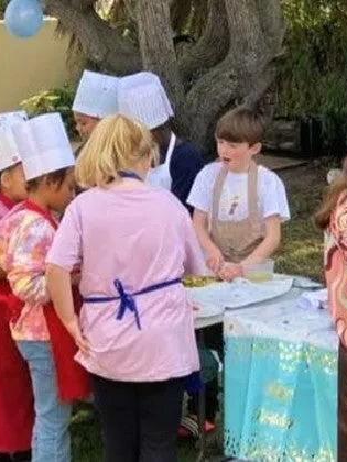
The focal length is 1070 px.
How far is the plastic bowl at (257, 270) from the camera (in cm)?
409.4
